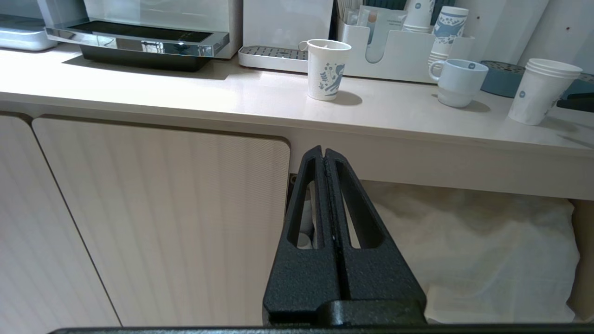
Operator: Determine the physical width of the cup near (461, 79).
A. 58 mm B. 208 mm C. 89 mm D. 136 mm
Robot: C. 89 mm
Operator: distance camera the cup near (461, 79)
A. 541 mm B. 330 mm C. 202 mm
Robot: A. 541 mm
